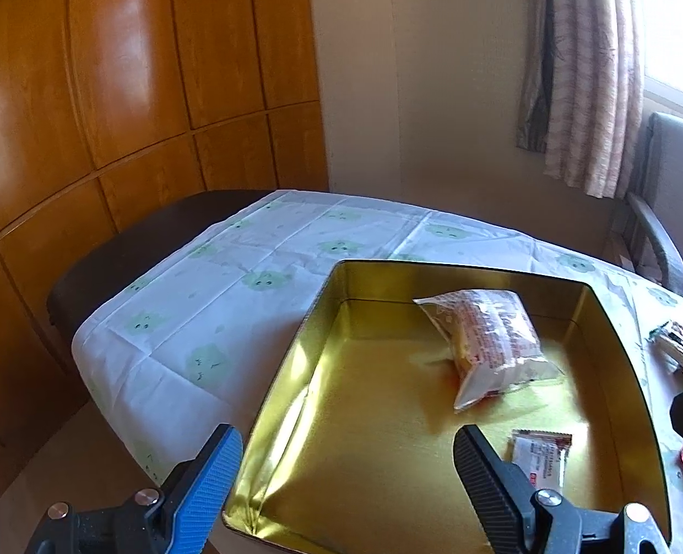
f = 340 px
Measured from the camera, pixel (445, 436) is 22.6 cm away.
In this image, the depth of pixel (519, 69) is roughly 100.7 cm.
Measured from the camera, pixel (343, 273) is 35.7 cm away.
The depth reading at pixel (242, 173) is 133.4 cm.
